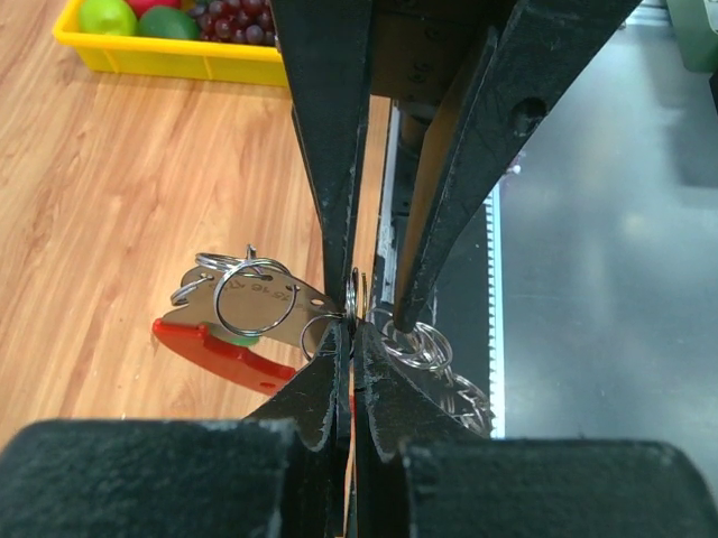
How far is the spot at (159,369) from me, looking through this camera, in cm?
45.5
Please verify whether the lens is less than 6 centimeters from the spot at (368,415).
no
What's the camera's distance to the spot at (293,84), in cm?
10.7
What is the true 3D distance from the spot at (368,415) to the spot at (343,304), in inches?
2.8
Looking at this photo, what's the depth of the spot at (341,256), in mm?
137
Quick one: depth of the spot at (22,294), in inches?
19.2
